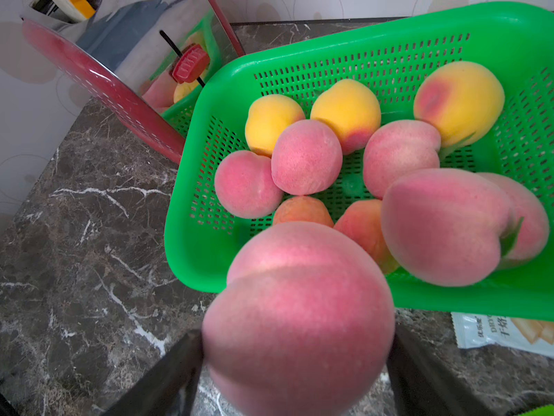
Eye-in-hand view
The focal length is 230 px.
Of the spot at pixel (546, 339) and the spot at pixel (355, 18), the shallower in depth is the spot at pixel (546, 339).
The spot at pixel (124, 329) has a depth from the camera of 0.351 metres.
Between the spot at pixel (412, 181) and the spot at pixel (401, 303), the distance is 0.080 metres.
